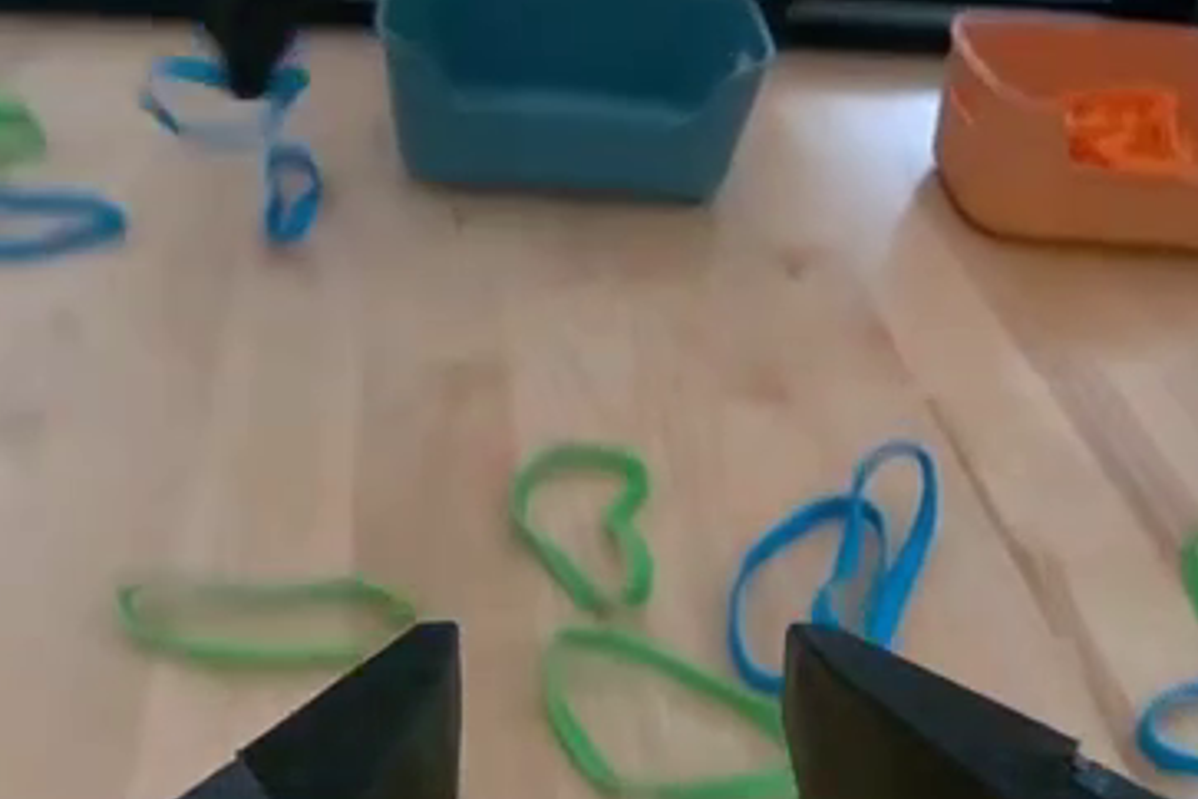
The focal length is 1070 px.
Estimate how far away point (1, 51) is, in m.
0.505
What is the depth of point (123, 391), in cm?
33.3
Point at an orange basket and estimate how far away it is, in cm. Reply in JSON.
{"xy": [1156, 133], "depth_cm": 43.9}
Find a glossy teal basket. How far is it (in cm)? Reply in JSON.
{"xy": [575, 74], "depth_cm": 48.6}
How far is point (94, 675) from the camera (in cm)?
25.5
